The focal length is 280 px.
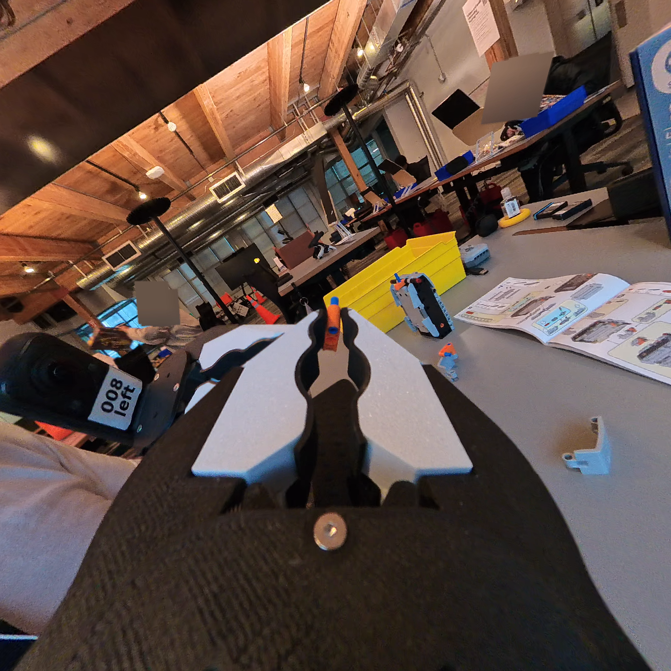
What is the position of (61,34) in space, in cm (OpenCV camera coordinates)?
(-192.6, -211.6, 197.8)

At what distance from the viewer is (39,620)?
0.182 metres

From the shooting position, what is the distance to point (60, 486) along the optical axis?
0.814 feet

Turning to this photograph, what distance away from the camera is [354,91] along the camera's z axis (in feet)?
9.352

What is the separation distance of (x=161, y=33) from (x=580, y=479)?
3.564 metres

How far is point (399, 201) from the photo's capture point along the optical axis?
3.509m

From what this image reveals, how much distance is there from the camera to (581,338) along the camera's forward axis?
0.298 metres

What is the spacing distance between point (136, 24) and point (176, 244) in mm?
1607

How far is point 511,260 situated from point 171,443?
646 mm

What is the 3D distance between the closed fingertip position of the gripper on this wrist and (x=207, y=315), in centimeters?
329.1

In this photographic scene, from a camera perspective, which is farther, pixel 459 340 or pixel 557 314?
pixel 459 340

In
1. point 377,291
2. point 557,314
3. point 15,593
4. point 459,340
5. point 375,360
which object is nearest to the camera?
point 375,360

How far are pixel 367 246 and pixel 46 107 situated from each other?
294.0 centimetres

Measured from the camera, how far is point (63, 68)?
7.253ft

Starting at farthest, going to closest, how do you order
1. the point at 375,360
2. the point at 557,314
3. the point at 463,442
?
the point at 557,314, the point at 375,360, the point at 463,442

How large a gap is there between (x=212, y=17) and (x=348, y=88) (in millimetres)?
1245

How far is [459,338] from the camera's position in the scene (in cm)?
43.7

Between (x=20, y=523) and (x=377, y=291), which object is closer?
(x=20, y=523)

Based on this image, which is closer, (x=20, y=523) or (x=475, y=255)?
(x=20, y=523)

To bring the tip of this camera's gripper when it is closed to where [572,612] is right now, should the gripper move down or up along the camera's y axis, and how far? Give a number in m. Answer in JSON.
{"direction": "down", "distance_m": 0.056}

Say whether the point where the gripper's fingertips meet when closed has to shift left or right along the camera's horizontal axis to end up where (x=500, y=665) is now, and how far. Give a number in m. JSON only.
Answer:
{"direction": "right", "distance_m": 0.023}

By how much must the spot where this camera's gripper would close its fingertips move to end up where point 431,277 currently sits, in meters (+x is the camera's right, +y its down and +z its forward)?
(0.201, -0.108, 0.432)

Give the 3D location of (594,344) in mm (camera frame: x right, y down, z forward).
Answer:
(261, 9, 284)

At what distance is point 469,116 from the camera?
210.8 centimetres

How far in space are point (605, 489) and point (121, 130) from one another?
153.26 inches

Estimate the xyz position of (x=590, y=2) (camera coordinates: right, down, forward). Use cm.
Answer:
(413.7, -539.4, 456.1)

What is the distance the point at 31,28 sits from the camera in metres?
1.918
